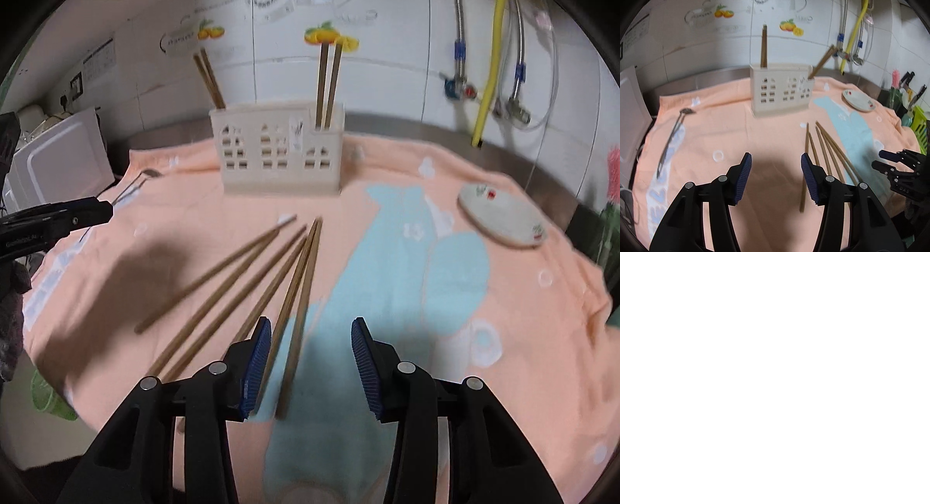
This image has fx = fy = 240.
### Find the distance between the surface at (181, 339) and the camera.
The surface at (181, 339) has a depth from the camera of 18 centimeters.

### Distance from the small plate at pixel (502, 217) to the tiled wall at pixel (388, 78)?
The small plate at pixel (502, 217) lies at a distance from the tiled wall at pixel (388, 78) of about 33 centimeters.

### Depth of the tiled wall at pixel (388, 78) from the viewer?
The range from the camera to the tiled wall at pixel (388, 78) is 32 centimeters.

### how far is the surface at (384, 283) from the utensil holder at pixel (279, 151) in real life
In the real scene, the utensil holder at pixel (279, 151) and the surface at (384, 283) are separated by 22 centimeters, point to point.

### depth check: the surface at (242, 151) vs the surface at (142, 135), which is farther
Of the surface at (242, 151) and the surface at (142, 135), the more distant from the viewpoint is the surface at (142, 135).

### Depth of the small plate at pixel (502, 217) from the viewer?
In this image, the depth of the small plate at pixel (502, 217) is roughly 32 centimeters.

